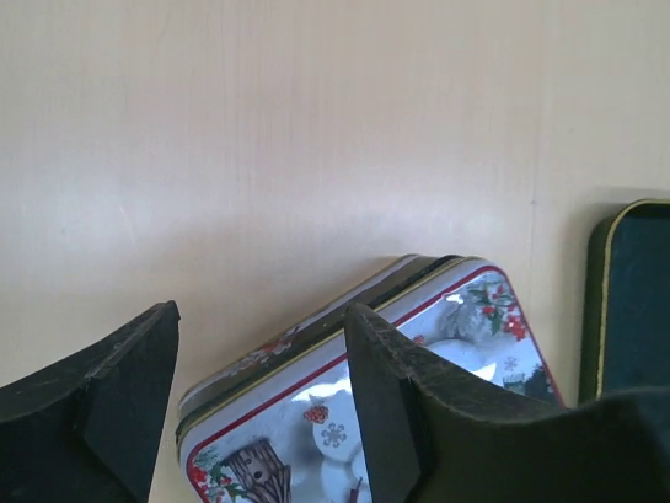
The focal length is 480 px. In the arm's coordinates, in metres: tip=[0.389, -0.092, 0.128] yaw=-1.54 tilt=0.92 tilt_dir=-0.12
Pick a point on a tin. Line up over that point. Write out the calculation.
Tin: at (267, 437)
Going straight down, the gripper lands at: (230, 292)
Error right in the picture ≈ 0.009 m
Error up in the picture ≈ -0.055 m
Picture right, in the arm's axes = (cos(yaw), sin(yaw)) = (cos(-1.54), sin(-1.54)) = (0.031, -1.000)
Picture up, in the arm's axes = (-sin(yaw), cos(yaw)) = (1.000, 0.031)
Move = error right * picture right + error up * picture up = 0.009 * (0.031, -1.000) + (-0.055) * (1.000, 0.031) = (-0.055, -0.011) m
New position = tip + move = (0.389, -0.092) + (-0.055, -0.011) = (0.334, -0.103) m
Length of the move = sqrt((-0.055)^2 + (-0.011)^2) = 0.056 m
Lined up to begin with (within 0.02 m)? 0.056 >= 0.02, so no
